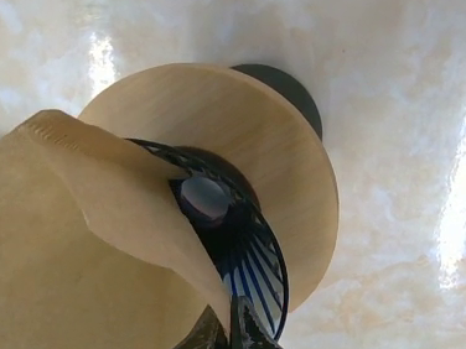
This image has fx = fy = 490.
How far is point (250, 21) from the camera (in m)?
0.30
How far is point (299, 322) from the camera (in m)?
0.39
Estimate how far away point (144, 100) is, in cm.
18.1
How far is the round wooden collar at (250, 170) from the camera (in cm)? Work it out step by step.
True size ≈ 9.9 cm
Endpoints: (142, 72), (334, 246)
Apparent size = √((334 − 142)² + (246 − 72)²) = 259 px
Distance = focal length × true size ÷ apparent size = 490 × 9.9 ÷ 259 = 18.7 cm
